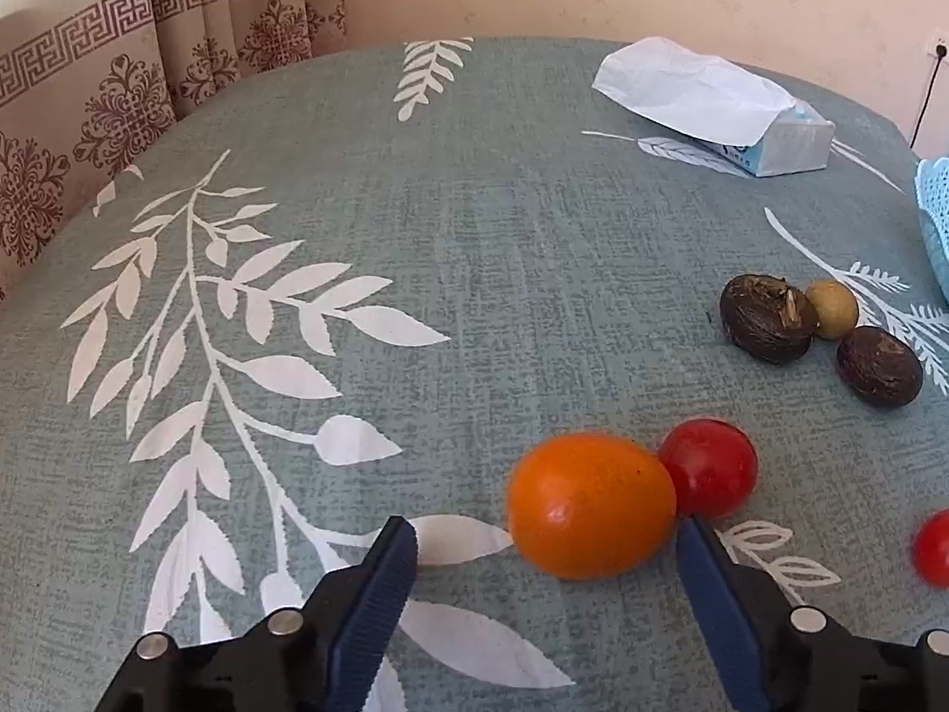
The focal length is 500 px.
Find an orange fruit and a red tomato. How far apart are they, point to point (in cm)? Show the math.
Orange fruit: at (589, 497), depth ~ 10.8 cm
Red tomato: at (709, 458), depth ~ 12.6 cm
Difference across the image ~ 3.5 cm
Depth difference = 12.6 - 10.8 = 1.8 cm
Total distance = sqrt(difference across the image**2 + depth difference**2) = sqrt(3.5**2 + 1.8**2) = 3.9 cm
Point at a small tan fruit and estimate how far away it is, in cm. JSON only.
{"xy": [833, 301], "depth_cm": 17.4}
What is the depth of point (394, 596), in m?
0.099
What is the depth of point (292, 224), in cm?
21.5
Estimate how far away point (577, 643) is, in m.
0.114
